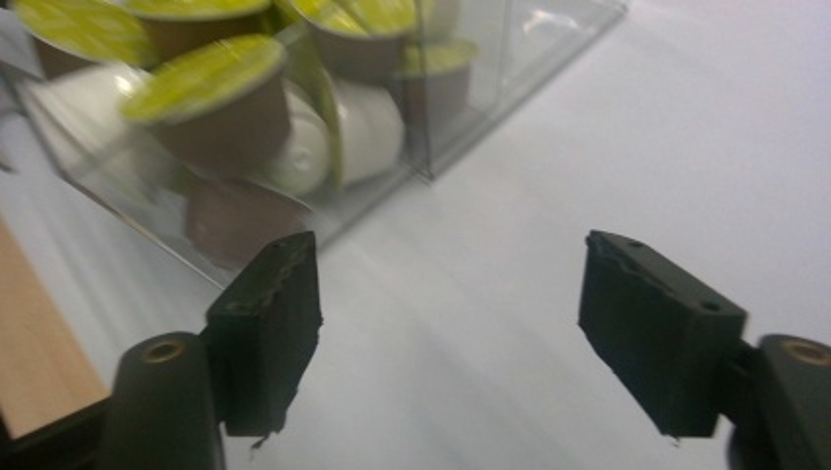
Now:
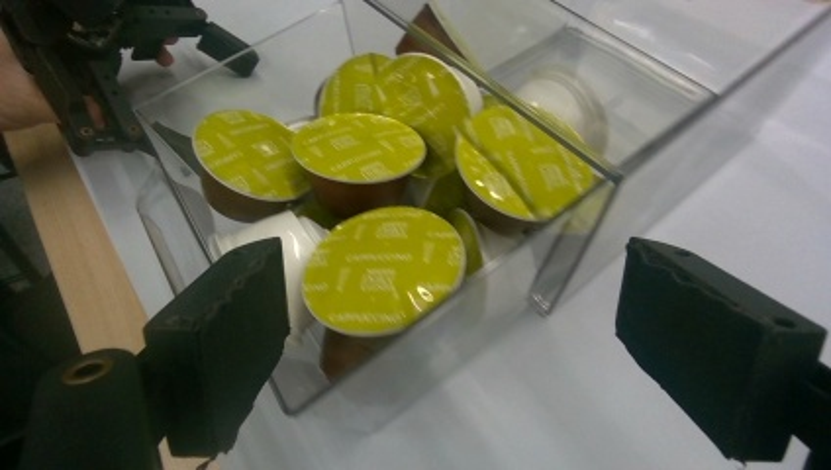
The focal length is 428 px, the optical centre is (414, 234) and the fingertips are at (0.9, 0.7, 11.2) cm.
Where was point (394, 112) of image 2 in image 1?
out of view
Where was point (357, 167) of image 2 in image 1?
[185, 7]
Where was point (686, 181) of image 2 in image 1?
[554, 48]
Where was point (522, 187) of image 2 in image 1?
[355, 10]
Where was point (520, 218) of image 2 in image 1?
[353, 36]
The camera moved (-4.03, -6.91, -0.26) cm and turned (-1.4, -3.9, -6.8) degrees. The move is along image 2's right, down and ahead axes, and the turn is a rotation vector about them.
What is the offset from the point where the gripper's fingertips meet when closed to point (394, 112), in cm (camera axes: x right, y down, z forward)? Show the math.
Same point in image 1: out of view, so can't triangulate
Estimated depth ≈ 19.0 cm
Right of the camera = (x - centre x) * depth / focal length = (394 - 414) * 19.0 / 428 = -0.9 cm
Down from the camera = (y - centre y) * depth / focal length = (112 - 234) * 19.0 / 428 = -5.4 cm
Offset = (right, down, depth) - fingertips = (-0.9, -5.4, 19.0) - (0.9, 0.7, 11.2) = (-1.8, -6.1, 7.8) cm
Would the fingertips close on that exact spot? no
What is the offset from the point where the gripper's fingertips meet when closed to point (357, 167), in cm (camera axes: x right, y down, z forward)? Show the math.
Same point in image 1: (185, 7)
Lens distortion: small
With the camera's turn undone = (185, 7) rotated by (1.4, 3.9, 6.8) degrees = (246, -23)
Parallax in y = -23 - 167 = -190 px
Pixels from centre = -23 - 234 = -257 px
Depth = (focal length * move down - pixels from centre * move ahead) / parallax = (428 * (-6.91) - (-257) * (-0.26)) / (-190) = (-2957.48 - 66.82) / (-190) = -3024.3 / (-190) = 15.9 cm
Right of the camera = (x - centre x) * depth / focal length = (357 - 414) * 15.9 / 428 = -2.1 cm
Down from the camera = (y - centre y) * depth / focal length = (167 - 234) * 15.9 / 428 = -2.5 cm
Offset = (right, down, depth) - fingertips = (-2.1, -2.5, 15.9) - (0.9, 0.7, 11.2) = (-3.0, -3.2, 4.7) cm
Would the fingertips close on that exact spot? no
